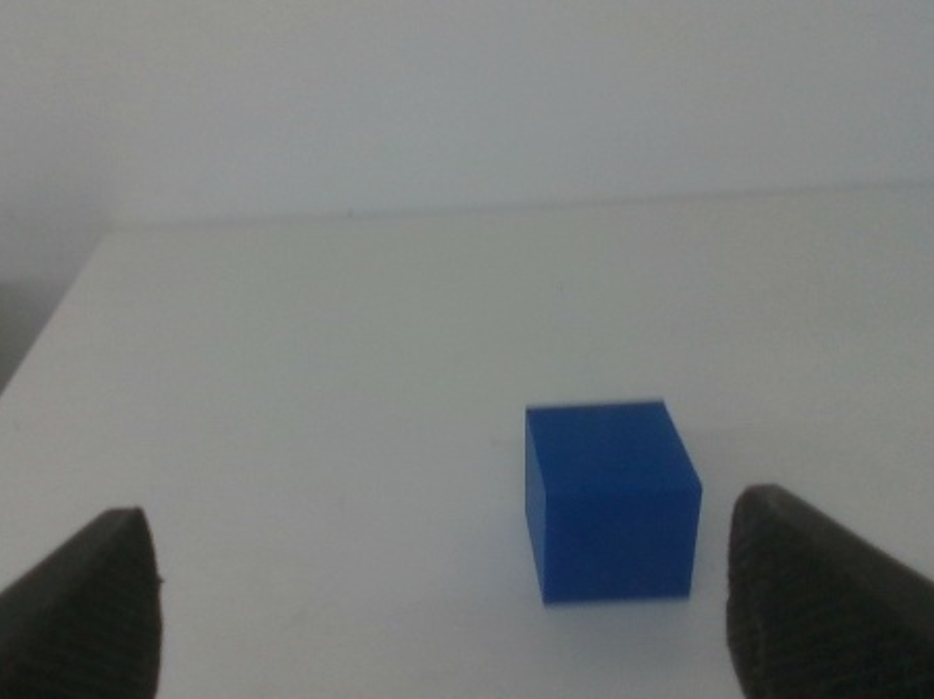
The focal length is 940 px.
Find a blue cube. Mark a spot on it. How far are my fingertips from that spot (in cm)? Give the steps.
Where the fingertips would meet: at (451, 569), depth: about 11.9 cm
Blue cube: at (613, 480), depth: about 29.8 cm
Forward = object depth - fingertip depth = 29.8 - 11.9 = 17.9 cm
Right of the fingertips: about 5.7 cm
Down from the fingertips: about 1.8 cm
Total distance = sqrt(forward^2 + right^2 + down^2) = sqrt(17.9^2 + 5.7^2 + 1.8^2) = 18.9 cm
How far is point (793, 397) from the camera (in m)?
0.424
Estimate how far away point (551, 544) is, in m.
0.305
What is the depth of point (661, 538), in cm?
30.4
